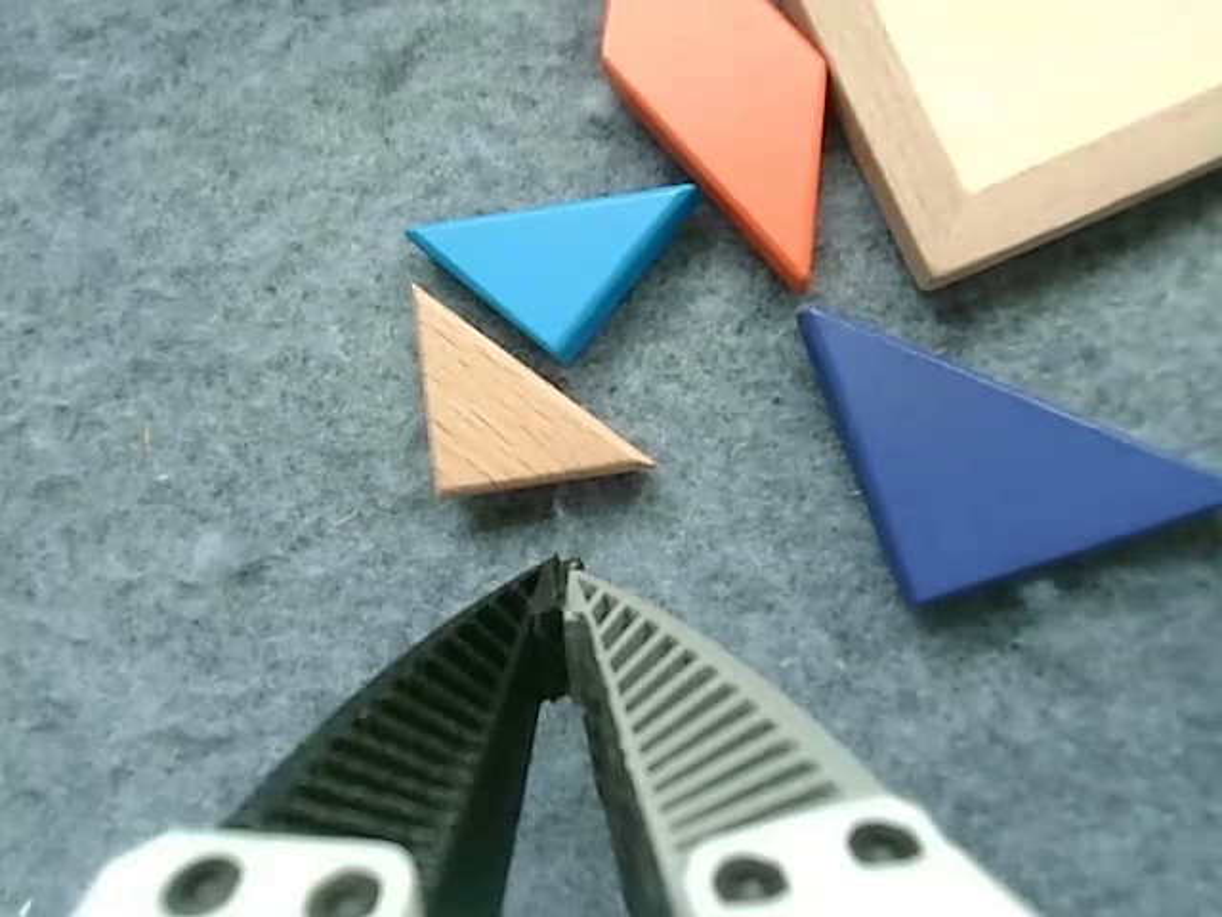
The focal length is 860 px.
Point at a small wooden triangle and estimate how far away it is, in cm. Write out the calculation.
Position in the image: (506, 430)
Edge pixels: (446, 493), (534, 375)
Size in the image = sqrt((534 - 446)^2 + (493 - 375)^2) = 147 px
Actual size ≈ 2.3 cm
Depth = focal length * actual size / size in the image = 860 * 2.3 / 147 = 13.5 cm
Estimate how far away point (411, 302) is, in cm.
14.7
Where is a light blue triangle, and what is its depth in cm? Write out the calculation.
Position in the image: (554, 268)
Edge pixels: (551, 207), (575, 358)
Size in the image = sqrt((575 - 551)^2 + (358 - 207)^2) = 153 px
Actual size ≈ 2.4 cm
Depth = focal length * actual size / size in the image = 860 * 2.4 / 153 = 13.5 cm
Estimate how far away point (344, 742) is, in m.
0.088
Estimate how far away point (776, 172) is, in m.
0.130
